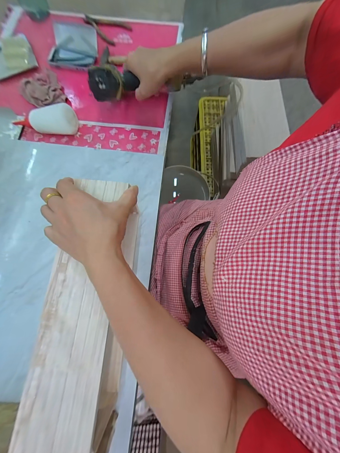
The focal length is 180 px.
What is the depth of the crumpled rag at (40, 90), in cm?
48.8
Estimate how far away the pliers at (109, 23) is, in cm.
57.3
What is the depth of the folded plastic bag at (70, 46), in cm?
52.3
